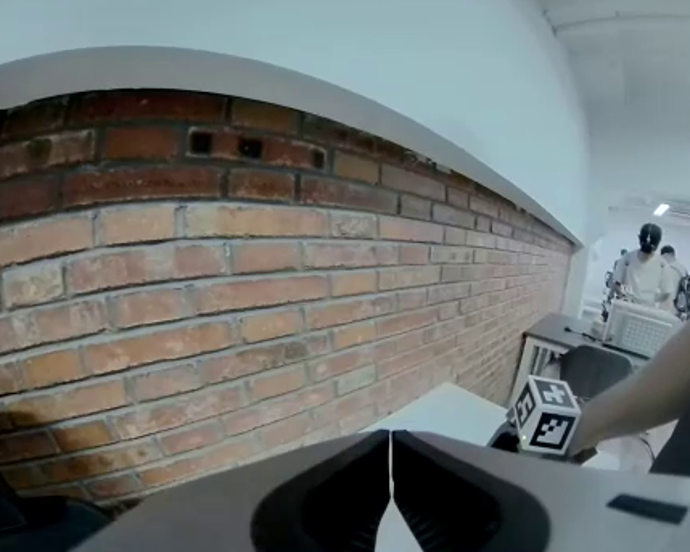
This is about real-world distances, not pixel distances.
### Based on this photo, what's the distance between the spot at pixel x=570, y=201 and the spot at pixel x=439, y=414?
Straight line: 1558 millimeters.

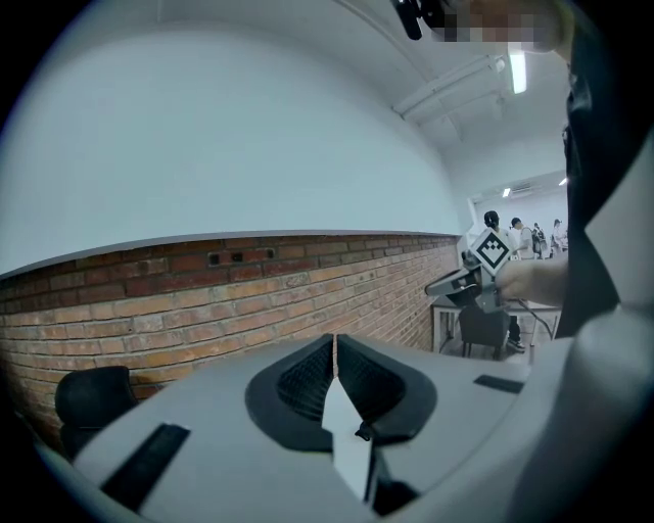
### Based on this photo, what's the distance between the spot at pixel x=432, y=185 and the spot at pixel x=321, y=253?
Straight line: 1554 millimeters.

